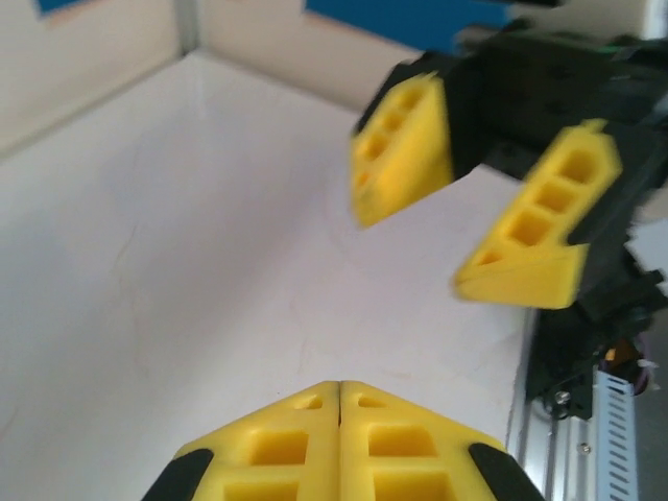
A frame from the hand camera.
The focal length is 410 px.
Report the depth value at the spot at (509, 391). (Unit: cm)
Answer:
44.5
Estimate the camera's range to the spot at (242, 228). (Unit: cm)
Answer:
53.7
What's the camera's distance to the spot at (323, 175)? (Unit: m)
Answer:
0.625
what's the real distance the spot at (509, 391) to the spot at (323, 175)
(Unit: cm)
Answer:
38.4
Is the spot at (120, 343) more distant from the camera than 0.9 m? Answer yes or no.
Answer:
No.
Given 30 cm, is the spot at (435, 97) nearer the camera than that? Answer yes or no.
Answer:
Yes.
